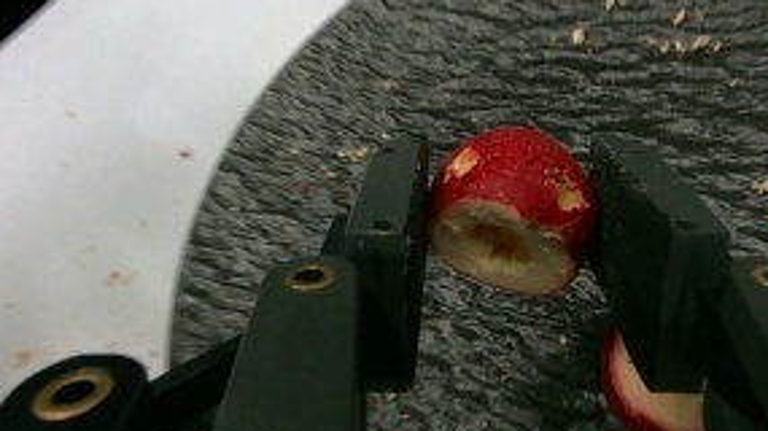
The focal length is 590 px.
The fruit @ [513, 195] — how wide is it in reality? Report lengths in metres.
roughly 0.027 metres

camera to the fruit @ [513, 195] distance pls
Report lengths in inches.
It's roughly 3.7 inches from the lens.

